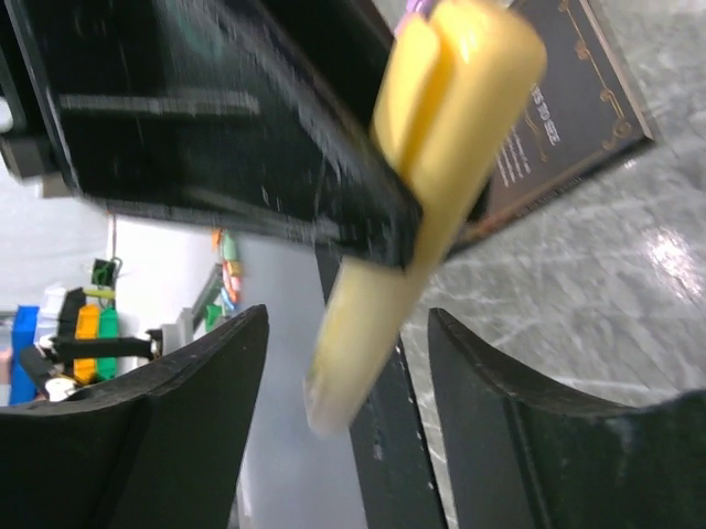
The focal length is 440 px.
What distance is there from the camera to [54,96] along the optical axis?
0.290ft

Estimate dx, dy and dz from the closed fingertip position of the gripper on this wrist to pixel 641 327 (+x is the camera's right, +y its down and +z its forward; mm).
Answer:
(162, 18, 90)

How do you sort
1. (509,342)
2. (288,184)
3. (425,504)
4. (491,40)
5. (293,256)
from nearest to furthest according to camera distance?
(491,40), (288,184), (509,342), (425,504), (293,256)

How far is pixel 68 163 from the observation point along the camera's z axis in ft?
0.312

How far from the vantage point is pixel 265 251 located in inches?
29.55

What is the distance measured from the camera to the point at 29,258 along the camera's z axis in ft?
6.771

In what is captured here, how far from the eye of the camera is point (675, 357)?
225mm

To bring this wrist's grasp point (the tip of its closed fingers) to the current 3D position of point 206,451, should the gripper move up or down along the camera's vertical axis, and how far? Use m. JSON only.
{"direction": "down", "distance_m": 0.021}

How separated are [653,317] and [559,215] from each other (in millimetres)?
85

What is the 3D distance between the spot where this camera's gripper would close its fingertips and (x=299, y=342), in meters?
0.479

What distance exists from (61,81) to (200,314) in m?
1.035

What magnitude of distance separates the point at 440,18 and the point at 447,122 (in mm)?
15

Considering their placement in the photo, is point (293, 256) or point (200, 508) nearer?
point (200, 508)

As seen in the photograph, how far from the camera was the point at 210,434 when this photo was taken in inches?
3.62

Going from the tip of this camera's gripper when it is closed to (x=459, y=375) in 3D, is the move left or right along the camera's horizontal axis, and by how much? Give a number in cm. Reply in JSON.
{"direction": "right", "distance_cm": 2.7}

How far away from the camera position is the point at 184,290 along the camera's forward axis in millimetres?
1235

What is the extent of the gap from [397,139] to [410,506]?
0.400 m

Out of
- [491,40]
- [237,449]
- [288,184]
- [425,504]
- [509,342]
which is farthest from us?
[425,504]

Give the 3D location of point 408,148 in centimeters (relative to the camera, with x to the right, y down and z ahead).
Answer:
(0.7, -1.8, 6.8)

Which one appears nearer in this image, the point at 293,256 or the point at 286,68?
the point at 286,68

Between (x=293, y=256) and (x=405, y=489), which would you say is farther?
(x=293, y=256)

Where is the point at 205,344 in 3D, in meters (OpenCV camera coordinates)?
(-0.038, 0.020, 0.105)

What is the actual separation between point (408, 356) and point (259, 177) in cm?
35.0

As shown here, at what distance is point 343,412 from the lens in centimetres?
12.0

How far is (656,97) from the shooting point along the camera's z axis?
240 mm

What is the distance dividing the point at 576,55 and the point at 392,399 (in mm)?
323

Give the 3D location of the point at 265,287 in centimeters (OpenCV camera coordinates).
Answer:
(-16.4, 4.2, 74.0)
